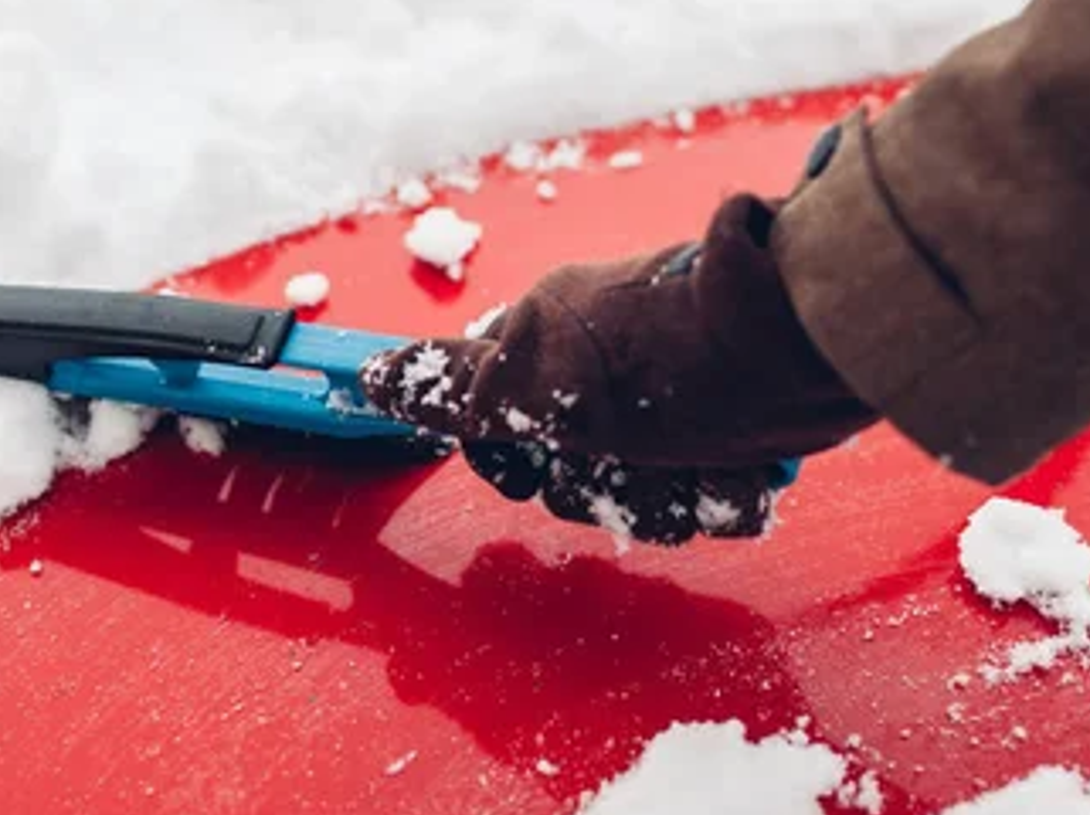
Assess if the brown glove at x=636, y=388 is at a larger distance from the camera than the blue scraper handle at x=266, y=392. (Y/N)
N
Assess if the ice scraper at x=22, y=334 is at a larger distance from the camera than the spot at x=769, y=62. (Y/N)
N
Assess if the spot at x=595, y=667 is at a larger distance from the camera than the spot at x=568, y=79. (Y/N)
N
Let me know the depth of the melting snow clump at x=1027, y=558. In centimeters, please. Number only.
54.3
Based on this photo, what's the distance between the brown glove at x=636, y=388 and the melting snow clump at x=1027, y=558? In centimeters, please. Number only.
15.2
From the camera, how far is the spot at x=195, y=534? In centimeters, please. Number only.
57.5
Give an estimate of the distance between the ice scraper at x=22, y=334 and the spot at x=568, y=79. In centimeters, please. Number only.
25.9
